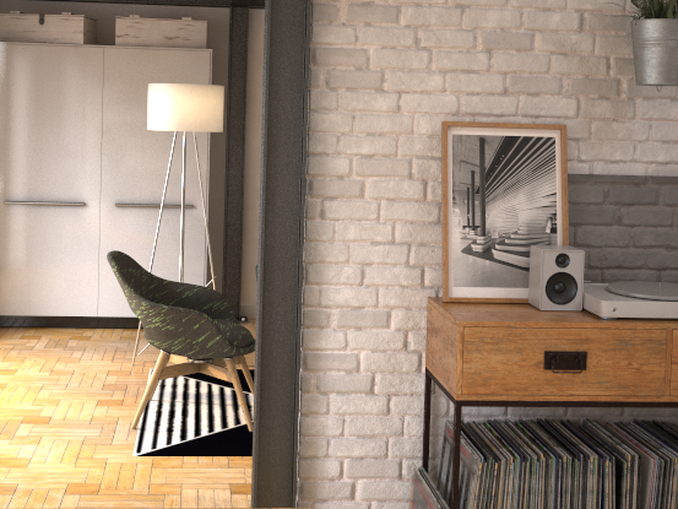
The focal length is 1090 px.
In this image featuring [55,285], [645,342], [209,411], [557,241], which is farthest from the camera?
[55,285]

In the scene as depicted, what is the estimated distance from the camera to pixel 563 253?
11.1 feet

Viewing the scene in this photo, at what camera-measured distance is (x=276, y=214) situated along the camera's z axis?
3.49 meters

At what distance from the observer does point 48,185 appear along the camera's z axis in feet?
24.5

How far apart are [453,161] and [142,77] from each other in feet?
14.4

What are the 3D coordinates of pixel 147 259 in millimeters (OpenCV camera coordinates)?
(-1347, 34, 7632)

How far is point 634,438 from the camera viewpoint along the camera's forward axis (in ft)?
11.7

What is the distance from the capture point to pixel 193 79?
296 inches

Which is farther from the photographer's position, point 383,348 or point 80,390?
point 80,390

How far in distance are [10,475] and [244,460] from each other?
1.01 metres

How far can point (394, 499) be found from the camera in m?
3.70

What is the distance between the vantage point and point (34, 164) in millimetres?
7447

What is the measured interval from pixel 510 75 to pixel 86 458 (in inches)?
102

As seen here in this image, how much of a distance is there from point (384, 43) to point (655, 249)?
114 centimetres

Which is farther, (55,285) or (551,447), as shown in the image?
(55,285)

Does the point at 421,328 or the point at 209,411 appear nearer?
the point at 421,328

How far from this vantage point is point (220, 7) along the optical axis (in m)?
8.03

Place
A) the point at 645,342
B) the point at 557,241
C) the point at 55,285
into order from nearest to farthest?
1. the point at 645,342
2. the point at 557,241
3. the point at 55,285

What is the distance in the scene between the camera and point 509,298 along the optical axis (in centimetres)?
351

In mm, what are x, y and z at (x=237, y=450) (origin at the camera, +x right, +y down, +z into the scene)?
(-470, 896, 5072)

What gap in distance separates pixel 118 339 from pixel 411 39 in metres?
4.45

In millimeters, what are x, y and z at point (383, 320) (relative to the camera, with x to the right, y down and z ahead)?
(144, 216, 3622)

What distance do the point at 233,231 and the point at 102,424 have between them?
9.78ft
